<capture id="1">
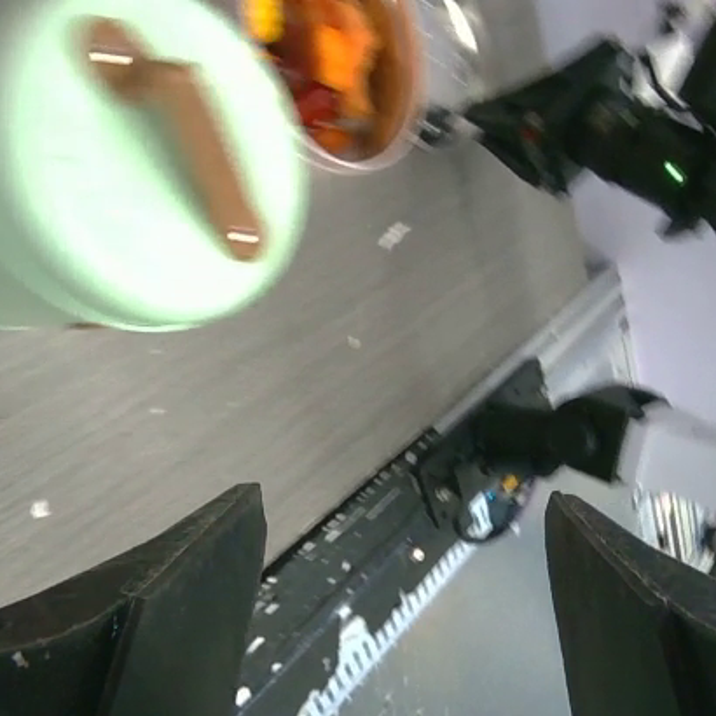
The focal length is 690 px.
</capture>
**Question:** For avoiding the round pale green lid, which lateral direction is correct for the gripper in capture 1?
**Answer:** right

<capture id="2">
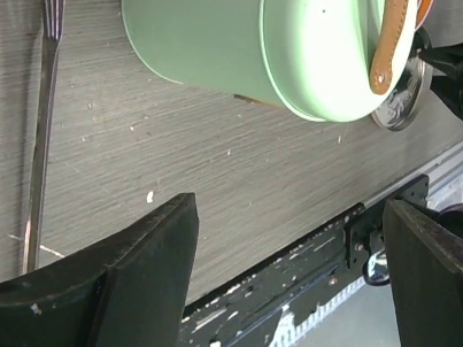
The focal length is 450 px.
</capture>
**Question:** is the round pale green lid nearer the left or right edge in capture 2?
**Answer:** right

